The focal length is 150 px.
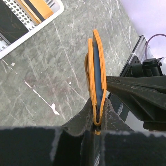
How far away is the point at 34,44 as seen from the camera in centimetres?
37.2

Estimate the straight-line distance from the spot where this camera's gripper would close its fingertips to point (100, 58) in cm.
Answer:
4.7

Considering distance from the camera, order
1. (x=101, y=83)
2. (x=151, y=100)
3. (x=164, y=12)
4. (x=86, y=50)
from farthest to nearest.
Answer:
(x=164, y=12) > (x=86, y=50) > (x=151, y=100) > (x=101, y=83)

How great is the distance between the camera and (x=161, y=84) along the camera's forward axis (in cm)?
14.2

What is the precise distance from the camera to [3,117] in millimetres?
305

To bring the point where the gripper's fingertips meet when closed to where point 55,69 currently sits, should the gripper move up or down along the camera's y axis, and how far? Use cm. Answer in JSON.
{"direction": "up", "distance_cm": 5.2}

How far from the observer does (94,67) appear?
0.398 ft

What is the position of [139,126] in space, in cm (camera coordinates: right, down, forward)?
(23.8, 18.3, 60.2)

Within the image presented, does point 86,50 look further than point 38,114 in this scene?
Yes

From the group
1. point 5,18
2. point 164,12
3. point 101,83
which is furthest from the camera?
point 164,12

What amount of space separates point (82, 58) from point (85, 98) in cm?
12.2

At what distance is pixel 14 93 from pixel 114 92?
23.0 centimetres

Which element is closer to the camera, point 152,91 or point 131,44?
point 152,91

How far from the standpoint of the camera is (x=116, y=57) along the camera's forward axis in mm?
586

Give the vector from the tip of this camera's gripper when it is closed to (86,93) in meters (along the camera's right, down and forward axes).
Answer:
(-0.005, 0.013, 0.302)

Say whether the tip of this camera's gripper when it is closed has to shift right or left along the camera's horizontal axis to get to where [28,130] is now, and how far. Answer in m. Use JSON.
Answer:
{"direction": "left", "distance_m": 0.031}

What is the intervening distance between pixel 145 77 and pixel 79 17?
15.60 inches

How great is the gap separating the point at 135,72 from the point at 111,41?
0.512ft

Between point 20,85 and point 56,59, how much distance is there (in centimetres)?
11.2

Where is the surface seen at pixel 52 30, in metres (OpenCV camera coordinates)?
(-0.077, -0.139, 0.411)

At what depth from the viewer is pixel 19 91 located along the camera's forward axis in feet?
1.086

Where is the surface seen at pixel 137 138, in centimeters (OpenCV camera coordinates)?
(1.2, 1.2, 3.1)

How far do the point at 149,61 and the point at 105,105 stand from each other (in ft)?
1.573

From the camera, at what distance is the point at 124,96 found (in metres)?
0.173

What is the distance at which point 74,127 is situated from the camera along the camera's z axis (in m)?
0.078

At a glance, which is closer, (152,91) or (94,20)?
(152,91)

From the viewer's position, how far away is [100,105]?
0.378ft
